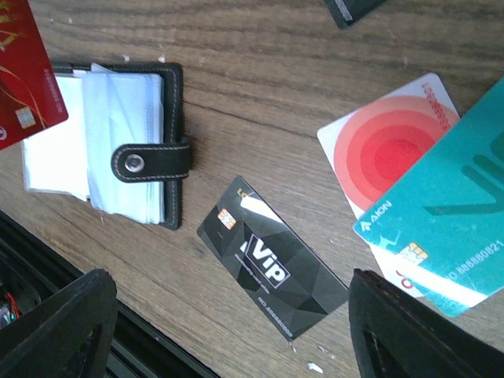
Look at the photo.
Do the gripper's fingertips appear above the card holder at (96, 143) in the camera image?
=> No
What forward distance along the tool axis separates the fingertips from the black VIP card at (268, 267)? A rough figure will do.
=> 3 inches
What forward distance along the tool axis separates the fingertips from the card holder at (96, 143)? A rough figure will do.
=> 6 inches
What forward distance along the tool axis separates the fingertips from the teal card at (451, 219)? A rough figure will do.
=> 2 inches
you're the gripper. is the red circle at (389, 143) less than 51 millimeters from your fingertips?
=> No
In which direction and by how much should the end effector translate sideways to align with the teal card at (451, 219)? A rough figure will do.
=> 3 inches right
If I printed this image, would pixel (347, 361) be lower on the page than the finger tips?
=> Yes
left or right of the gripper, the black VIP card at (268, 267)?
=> Right
